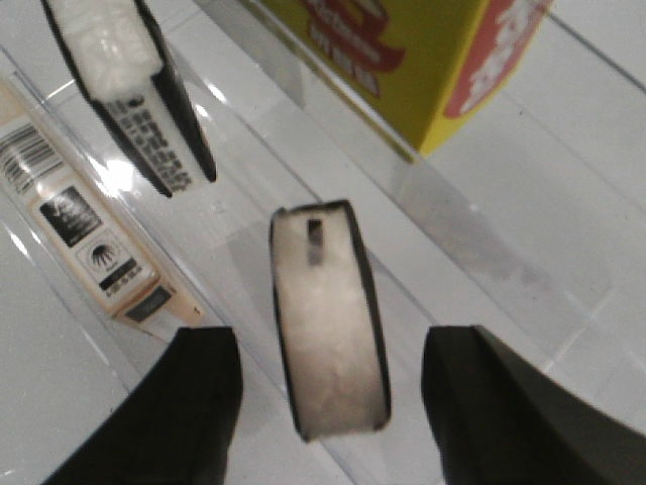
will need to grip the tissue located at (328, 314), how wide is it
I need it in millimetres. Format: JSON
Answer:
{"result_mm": 25}
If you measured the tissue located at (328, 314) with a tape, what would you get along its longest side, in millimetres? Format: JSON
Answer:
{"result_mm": 55}
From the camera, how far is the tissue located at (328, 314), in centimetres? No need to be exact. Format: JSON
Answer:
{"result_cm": 12}
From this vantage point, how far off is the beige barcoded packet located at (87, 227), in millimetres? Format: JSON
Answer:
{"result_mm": 189}
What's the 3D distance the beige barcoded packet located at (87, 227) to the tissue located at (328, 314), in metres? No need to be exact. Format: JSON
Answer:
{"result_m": 0.12}
